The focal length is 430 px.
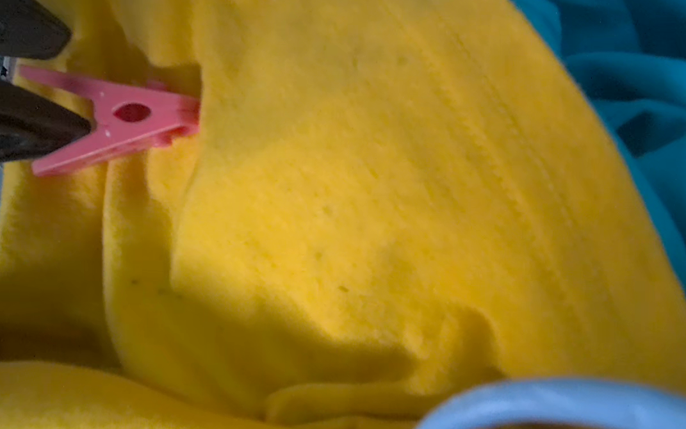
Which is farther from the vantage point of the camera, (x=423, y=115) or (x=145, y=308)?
(x=145, y=308)

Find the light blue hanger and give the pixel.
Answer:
[660, 422]

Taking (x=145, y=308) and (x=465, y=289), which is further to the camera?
(x=145, y=308)

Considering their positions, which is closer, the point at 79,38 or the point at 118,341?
the point at 118,341

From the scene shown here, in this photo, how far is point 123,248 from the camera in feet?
0.442

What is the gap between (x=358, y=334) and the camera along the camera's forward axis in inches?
3.72

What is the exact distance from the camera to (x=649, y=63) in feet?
0.280

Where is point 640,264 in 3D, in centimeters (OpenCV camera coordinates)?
(5.4, 0.8, 7.1)

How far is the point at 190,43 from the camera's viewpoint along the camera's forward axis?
134mm

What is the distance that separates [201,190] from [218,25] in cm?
4.4

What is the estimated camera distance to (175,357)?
119mm

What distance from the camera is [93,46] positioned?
150 millimetres

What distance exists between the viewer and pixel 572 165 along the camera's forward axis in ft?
0.245

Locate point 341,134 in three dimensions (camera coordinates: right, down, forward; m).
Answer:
(0.000, -0.016, 0.096)

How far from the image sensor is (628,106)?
8.8 centimetres

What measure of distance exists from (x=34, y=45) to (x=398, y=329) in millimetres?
134

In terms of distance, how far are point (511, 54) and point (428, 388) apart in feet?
0.215

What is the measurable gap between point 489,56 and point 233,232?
0.070 m
